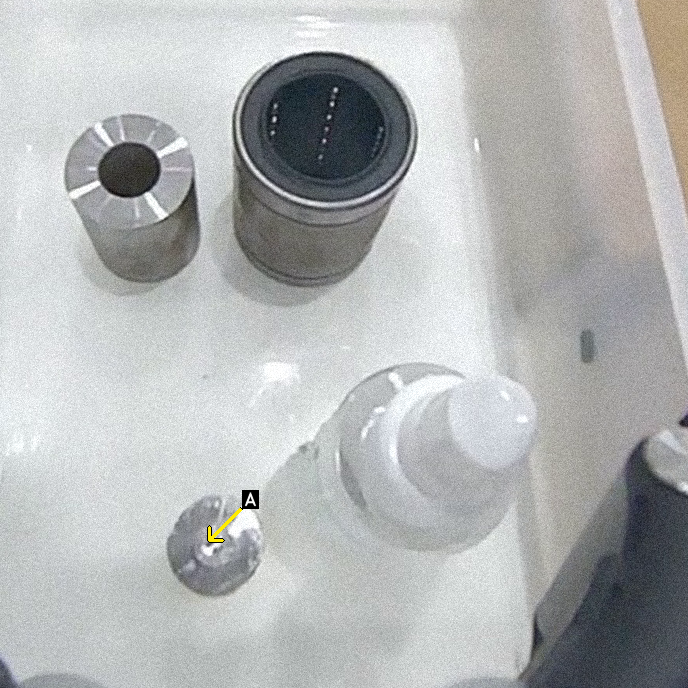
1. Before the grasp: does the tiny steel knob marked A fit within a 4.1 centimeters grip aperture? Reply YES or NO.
YES
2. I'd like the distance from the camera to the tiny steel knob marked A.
Close to 19 centimeters.
